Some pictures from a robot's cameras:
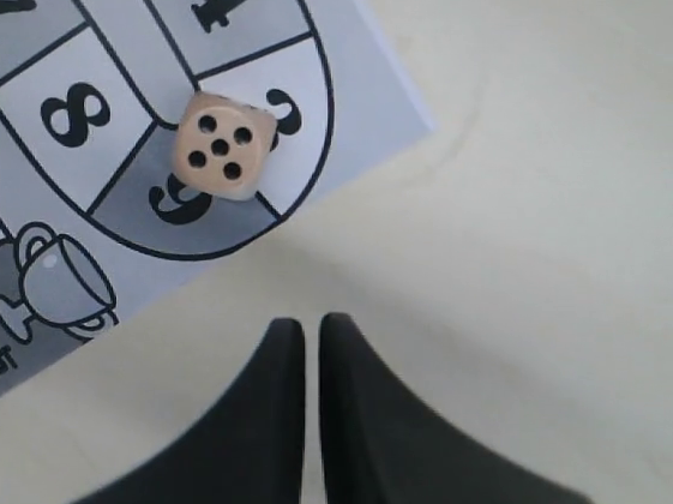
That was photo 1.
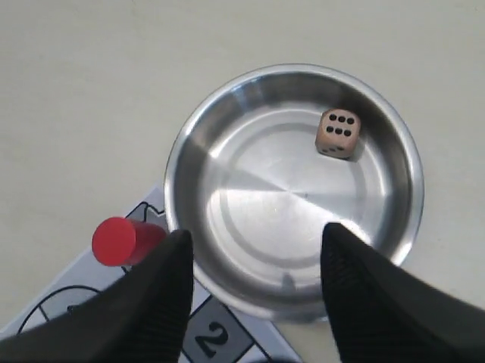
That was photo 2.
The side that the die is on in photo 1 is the left.
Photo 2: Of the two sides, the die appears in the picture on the right.
